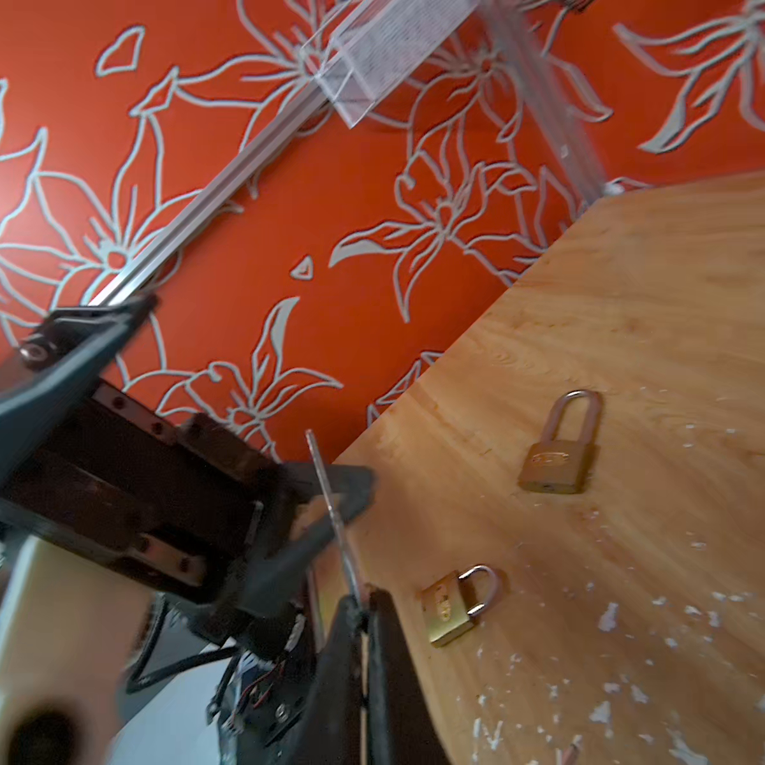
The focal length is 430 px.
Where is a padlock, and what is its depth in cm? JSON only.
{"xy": [556, 457], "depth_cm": 39.9}
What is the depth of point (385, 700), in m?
0.065
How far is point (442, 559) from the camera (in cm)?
42.7
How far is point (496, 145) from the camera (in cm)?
74.2
